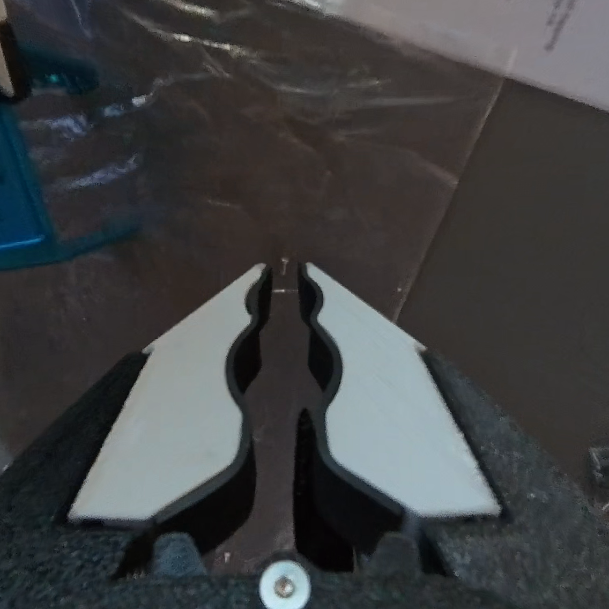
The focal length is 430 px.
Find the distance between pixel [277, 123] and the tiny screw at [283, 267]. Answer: around 5.4 centimetres
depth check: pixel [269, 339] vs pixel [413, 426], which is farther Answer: pixel [269, 339]
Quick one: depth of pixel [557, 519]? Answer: around 6.3 centimetres
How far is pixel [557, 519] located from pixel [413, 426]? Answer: around 2.4 centimetres
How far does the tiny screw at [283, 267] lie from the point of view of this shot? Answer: around 17.5 centimetres
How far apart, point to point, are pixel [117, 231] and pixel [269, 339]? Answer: around 7.5 centimetres
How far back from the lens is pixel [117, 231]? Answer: around 16.6 centimetres
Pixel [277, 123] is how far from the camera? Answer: around 15.7 centimetres
